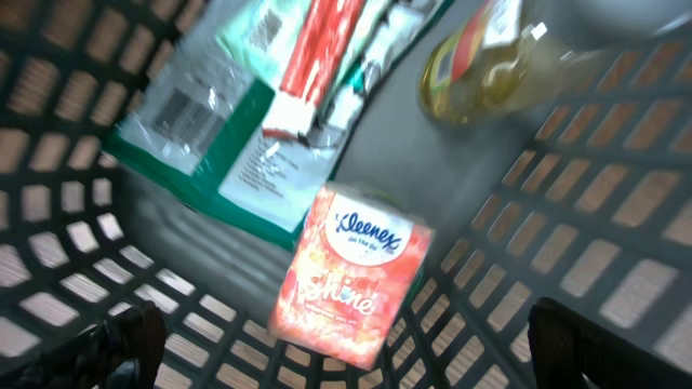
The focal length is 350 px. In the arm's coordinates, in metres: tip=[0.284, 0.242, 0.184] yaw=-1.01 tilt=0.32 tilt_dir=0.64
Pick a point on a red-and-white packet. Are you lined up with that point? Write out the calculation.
Red-and-white packet: at (363, 244)
Where the gripper would land: (347, 254)
Gap right in the picture ≈ 0.007 m
Gap up in the picture ≈ 0.005 m
Picture right, in the arm's axes = (cos(yaw), sin(yaw)) = (cos(-1.01), sin(-1.01)) = (0.532, -0.847)
Picture up, in the arm's axes = (-sin(yaw), cos(yaw)) = (0.847, 0.532)
Move = gap right * picture right + gap up * picture up = 0.007 * (0.532, -0.847) + 0.005 * (0.847, 0.532) = (0.008, -0.003) m
Target = tip + move = (0.284, 0.242) + (0.008, -0.003) = (0.292, 0.239) m
Distance to move = sqrt(0.008^2 + (-0.003)^2) = 0.009 m
Lined up (within 0.02 m)? 0.009 < 0.02, so yes
